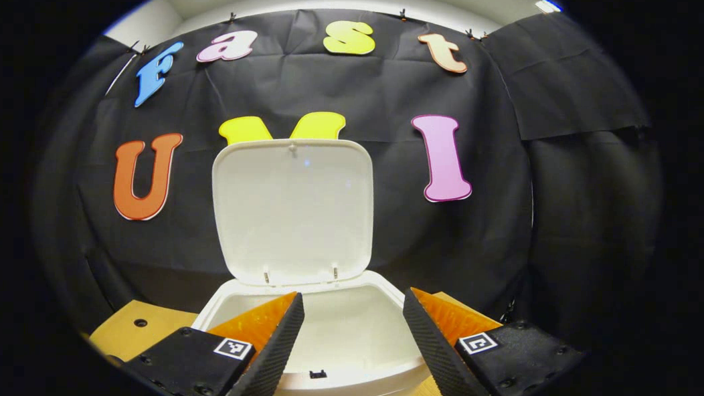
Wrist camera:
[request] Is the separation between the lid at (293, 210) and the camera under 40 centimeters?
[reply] Yes
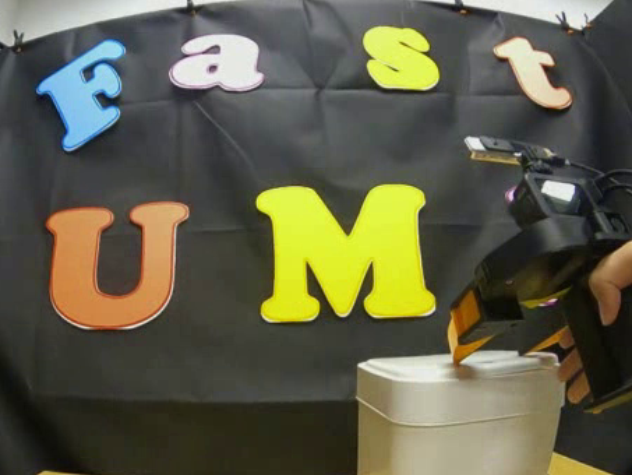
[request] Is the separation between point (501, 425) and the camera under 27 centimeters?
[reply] No
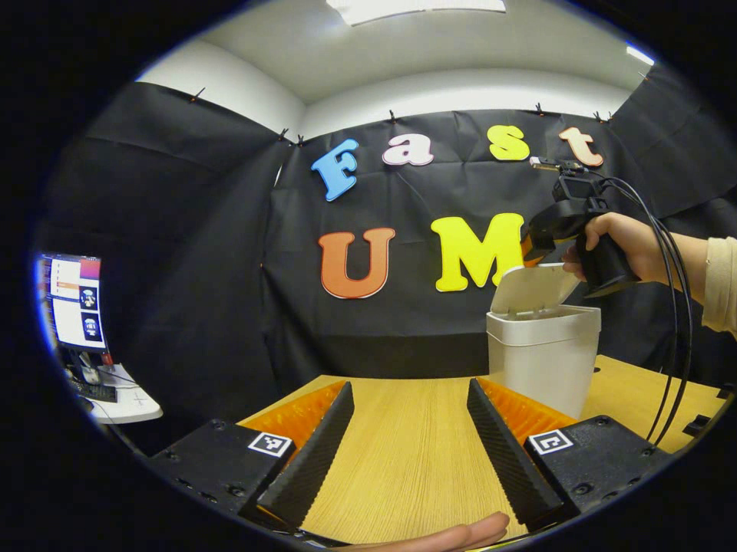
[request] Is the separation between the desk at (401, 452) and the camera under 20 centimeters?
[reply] No
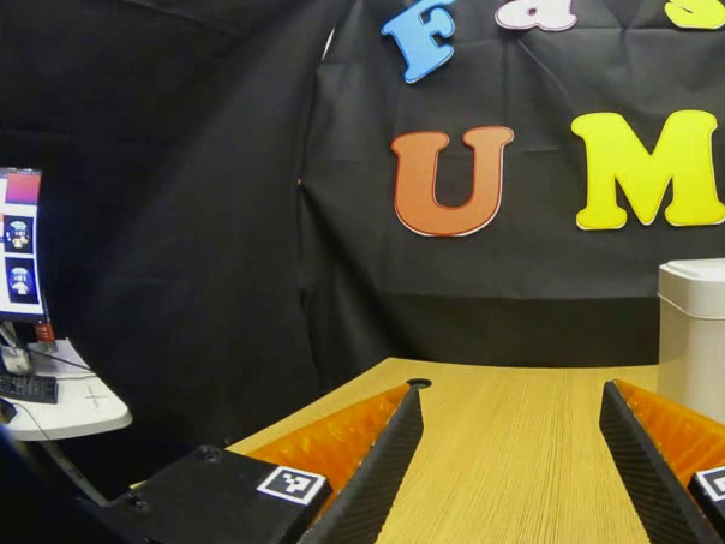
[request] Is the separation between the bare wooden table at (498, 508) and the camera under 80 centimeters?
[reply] Yes
